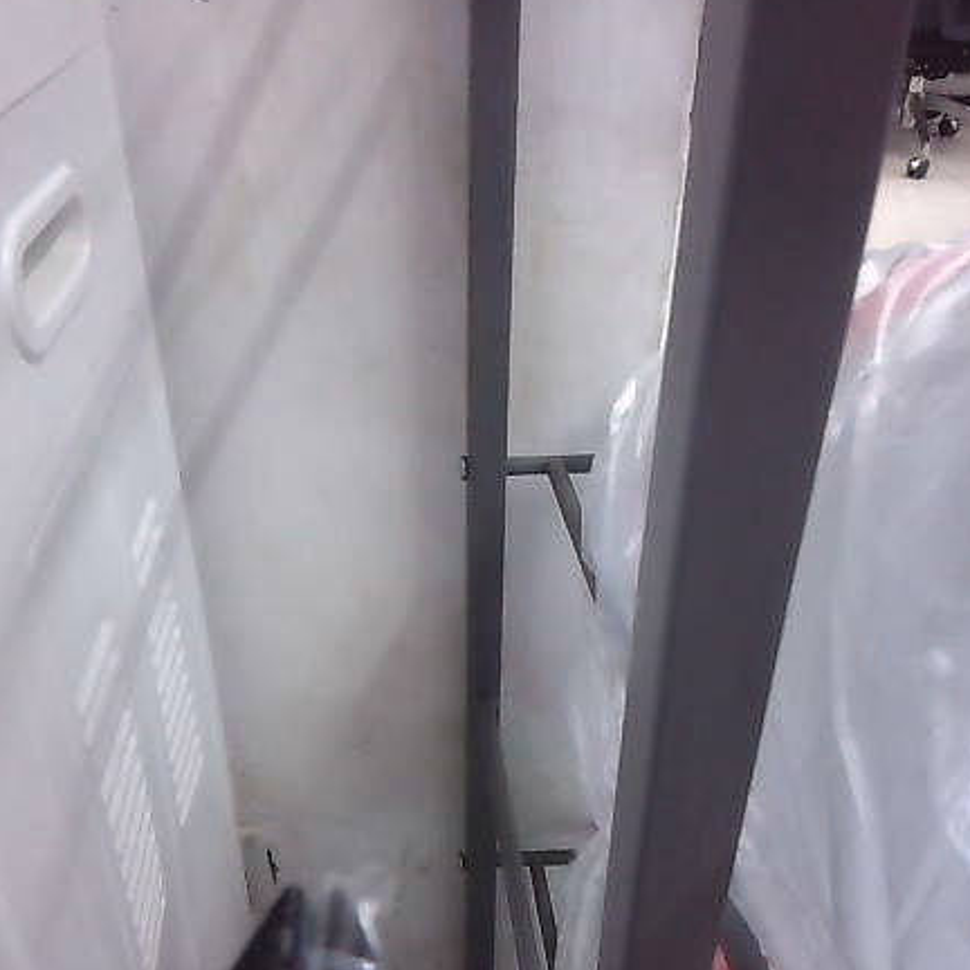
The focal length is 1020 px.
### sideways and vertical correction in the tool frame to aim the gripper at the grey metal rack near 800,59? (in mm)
You'd move 51 mm to the right and 65 mm up.

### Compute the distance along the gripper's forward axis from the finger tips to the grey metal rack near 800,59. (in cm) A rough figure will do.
It's 6 cm.

